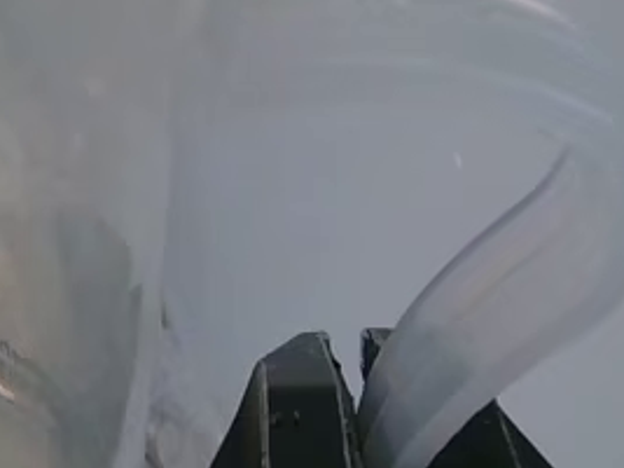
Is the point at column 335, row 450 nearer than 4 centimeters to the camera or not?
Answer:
no
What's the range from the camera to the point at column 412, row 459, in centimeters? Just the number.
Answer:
7.2
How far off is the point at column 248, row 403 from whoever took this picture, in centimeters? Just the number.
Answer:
7.7
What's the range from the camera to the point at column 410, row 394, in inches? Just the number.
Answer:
3.1
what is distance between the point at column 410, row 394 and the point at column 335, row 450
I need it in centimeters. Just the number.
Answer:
1.0
